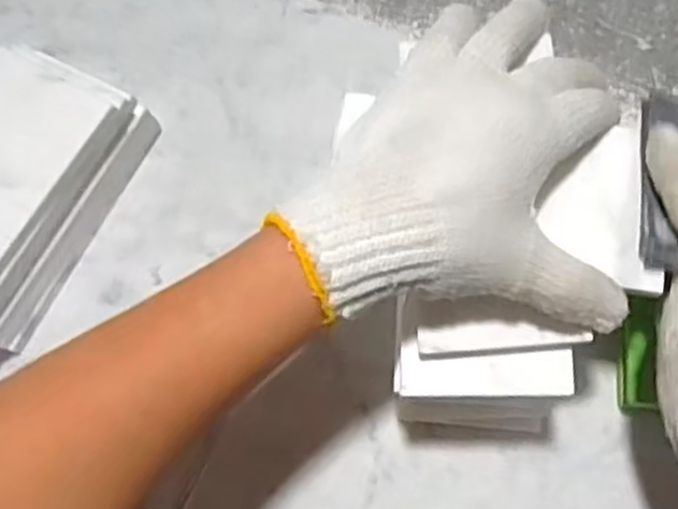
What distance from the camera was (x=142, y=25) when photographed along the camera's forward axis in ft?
1.652

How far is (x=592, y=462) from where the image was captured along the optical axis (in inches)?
15.93

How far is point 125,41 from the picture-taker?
0.502m

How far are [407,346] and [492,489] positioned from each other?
0.115m

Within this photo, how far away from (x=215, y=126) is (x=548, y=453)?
0.888 ft

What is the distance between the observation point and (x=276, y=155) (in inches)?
18.94

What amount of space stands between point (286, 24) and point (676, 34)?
0.250m

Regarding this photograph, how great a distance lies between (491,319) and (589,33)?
244mm

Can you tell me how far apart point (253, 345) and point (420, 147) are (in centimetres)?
9.6

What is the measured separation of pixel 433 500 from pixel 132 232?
8.90 inches

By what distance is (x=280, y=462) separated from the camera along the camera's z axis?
17.13 inches

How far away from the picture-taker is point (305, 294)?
0.922ft

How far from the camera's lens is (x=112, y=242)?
0.471 metres

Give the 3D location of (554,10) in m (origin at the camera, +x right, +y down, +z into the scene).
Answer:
(0.142, -0.160, 0.490)

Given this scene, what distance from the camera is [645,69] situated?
0.470m

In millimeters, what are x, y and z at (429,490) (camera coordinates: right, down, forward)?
(49, 122, 417)

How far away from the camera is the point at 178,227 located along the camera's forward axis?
472 millimetres

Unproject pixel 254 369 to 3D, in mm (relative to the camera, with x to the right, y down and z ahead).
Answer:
(-28, 39, 280)
